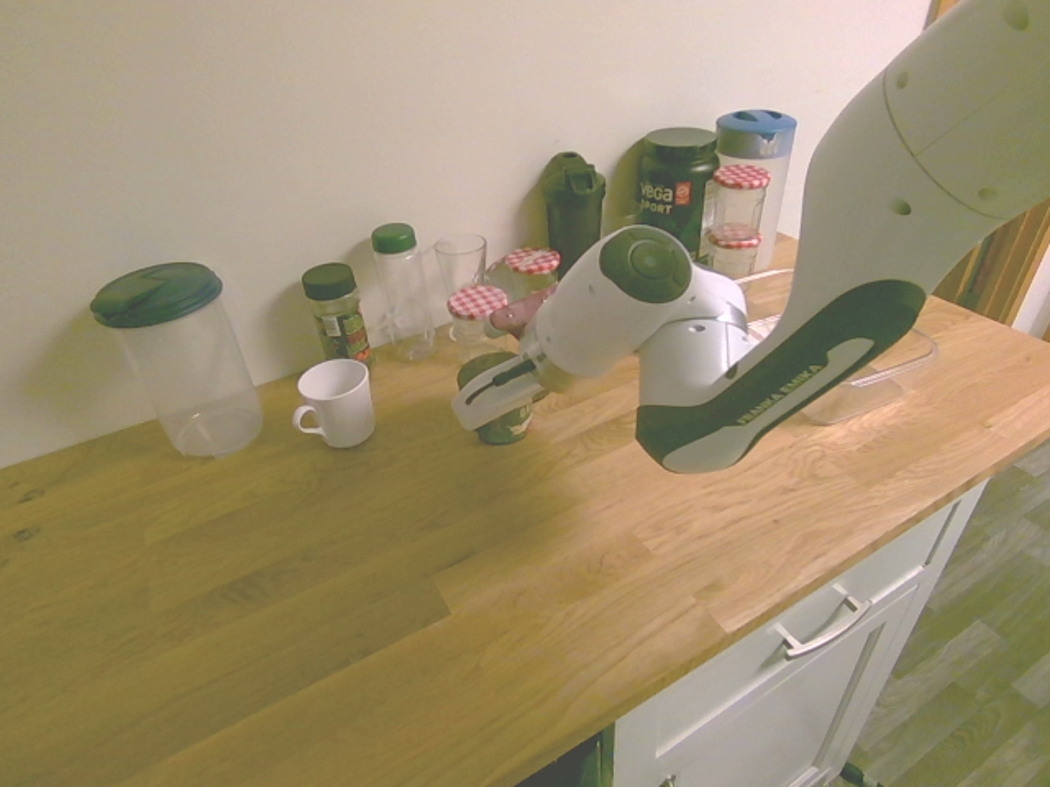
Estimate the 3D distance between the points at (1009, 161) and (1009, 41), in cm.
4.6
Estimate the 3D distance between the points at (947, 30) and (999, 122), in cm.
5.0
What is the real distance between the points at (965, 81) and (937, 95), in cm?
1.1
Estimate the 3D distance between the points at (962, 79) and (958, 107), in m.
0.011
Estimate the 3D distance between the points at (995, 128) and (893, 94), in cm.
5.0
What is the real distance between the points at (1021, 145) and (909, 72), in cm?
6.0
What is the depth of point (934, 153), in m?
0.286
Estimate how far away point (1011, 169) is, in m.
0.273
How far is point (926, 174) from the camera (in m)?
0.292
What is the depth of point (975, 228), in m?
0.299
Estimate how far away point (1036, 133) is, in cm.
26.1
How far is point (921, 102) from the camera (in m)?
0.286
